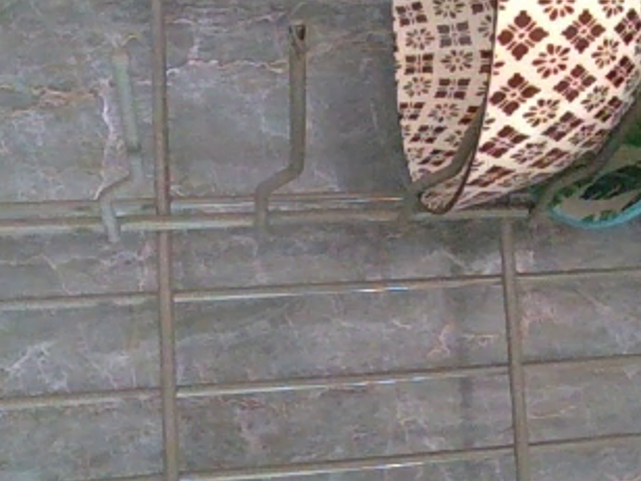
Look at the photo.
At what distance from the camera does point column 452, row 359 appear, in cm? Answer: It's roughly 28.9 cm from the lens.
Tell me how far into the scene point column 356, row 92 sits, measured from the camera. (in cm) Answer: Approximately 30.0 cm.
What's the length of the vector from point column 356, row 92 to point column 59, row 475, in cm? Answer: Somewhere around 16.6 cm.
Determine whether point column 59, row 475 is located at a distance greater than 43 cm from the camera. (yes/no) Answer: No
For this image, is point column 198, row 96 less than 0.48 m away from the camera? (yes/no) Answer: Yes
